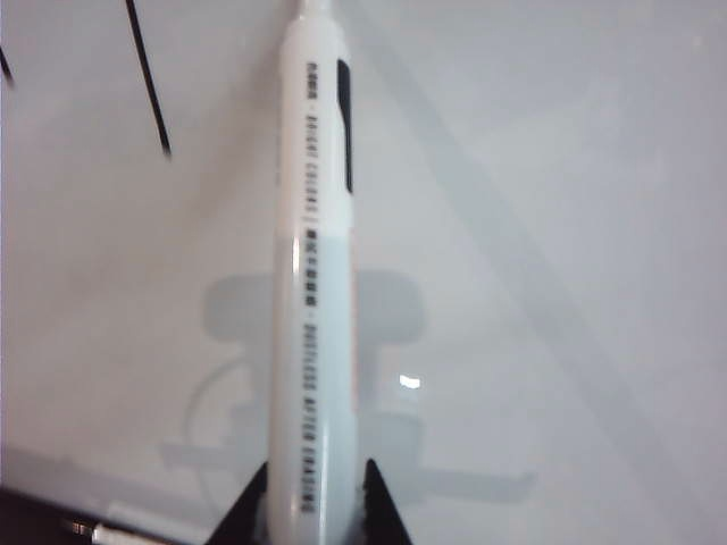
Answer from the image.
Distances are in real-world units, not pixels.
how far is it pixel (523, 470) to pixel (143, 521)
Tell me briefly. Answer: approx 28.4cm
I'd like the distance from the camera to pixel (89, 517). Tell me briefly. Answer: About 42.3cm from the camera.
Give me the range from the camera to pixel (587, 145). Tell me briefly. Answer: Maybe 36.4cm.
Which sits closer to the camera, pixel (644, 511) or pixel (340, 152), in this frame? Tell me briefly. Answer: Pixel (340, 152) is nearer the lens.
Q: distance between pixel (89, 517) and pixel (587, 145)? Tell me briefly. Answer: About 48.3cm, straight-line.
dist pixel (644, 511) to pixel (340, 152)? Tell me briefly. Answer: Best guess: 33.3cm.
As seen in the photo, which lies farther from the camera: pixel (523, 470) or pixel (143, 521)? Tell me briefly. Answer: My answer is pixel (143, 521).
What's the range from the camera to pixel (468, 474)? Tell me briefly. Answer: 33.2cm or so.
